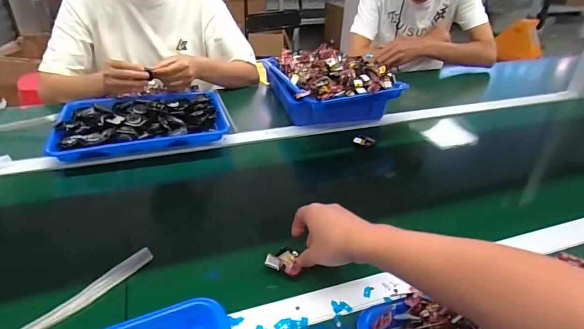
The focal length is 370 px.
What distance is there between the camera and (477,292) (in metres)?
0.29

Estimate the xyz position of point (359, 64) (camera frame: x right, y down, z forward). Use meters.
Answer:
(0.145, -0.213, 0.789)

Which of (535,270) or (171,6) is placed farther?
(171,6)

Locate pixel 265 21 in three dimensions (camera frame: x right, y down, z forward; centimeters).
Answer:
(-17.5, -94.7, 246.1)

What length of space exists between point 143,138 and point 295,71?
1.168ft

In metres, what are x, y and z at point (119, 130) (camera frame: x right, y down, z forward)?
(-0.323, -0.064, 0.695)

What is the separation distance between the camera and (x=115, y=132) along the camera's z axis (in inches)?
27.12

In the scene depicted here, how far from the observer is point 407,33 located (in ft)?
4.00

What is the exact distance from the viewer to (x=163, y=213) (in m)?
1.31

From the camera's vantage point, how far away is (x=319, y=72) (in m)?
0.78

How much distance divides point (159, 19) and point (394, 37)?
2.414ft

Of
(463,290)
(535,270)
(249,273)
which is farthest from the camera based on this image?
(249,273)

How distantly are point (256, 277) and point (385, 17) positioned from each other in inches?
40.20

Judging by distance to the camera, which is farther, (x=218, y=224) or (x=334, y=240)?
(x=218, y=224)

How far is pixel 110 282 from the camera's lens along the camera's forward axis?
449mm

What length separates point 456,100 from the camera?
4.442 ft

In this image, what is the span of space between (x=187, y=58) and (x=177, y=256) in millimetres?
780

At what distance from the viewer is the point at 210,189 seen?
1210mm

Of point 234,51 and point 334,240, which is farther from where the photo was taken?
point 234,51

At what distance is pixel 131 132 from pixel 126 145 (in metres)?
0.03

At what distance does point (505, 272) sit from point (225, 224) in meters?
1.01

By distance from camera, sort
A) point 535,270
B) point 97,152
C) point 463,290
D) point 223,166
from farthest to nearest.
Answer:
point 223,166, point 97,152, point 463,290, point 535,270

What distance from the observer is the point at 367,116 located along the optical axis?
2.793ft
